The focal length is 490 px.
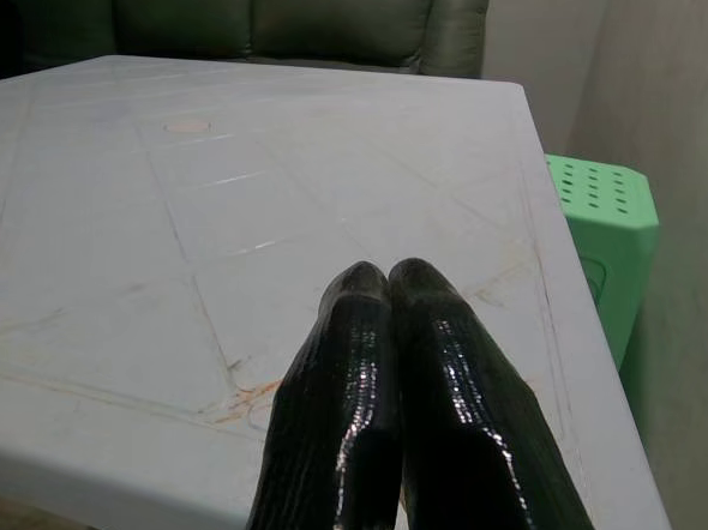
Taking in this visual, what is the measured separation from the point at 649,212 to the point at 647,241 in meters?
0.058

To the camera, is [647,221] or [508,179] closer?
[508,179]

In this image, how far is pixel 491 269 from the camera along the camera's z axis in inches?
11.89

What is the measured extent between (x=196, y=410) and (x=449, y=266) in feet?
0.561

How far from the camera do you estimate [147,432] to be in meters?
0.191

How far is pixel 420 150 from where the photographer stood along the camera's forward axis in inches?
19.06

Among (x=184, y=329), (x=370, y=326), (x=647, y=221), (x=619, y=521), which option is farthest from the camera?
(x=647, y=221)

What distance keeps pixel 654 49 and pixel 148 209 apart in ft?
3.722

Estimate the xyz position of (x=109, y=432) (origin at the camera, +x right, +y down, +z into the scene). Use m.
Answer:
(-0.096, 0.066, 0.191)

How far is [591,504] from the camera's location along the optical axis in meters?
0.176

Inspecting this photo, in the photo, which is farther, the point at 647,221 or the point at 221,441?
the point at 647,221

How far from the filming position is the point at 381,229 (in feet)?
1.121

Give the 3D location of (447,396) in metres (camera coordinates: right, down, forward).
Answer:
(0.012, 0.017, 0.064)

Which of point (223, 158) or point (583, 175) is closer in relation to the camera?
point (223, 158)

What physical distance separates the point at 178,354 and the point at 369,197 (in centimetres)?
20.8

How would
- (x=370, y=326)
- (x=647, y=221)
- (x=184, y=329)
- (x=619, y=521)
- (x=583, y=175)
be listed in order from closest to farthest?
(x=370, y=326)
(x=619, y=521)
(x=184, y=329)
(x=647, y=221)
(x=583, y=175)

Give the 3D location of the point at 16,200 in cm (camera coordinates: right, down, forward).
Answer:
(-25.4, -4.8, 35.9)

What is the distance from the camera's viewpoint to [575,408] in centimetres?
21.1

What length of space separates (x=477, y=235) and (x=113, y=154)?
34.0cm

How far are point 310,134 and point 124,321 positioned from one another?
322 mm

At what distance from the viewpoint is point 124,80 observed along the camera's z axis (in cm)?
79.7

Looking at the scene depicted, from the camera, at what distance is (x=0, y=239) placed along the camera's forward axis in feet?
1.020

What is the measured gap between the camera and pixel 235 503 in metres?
0.168
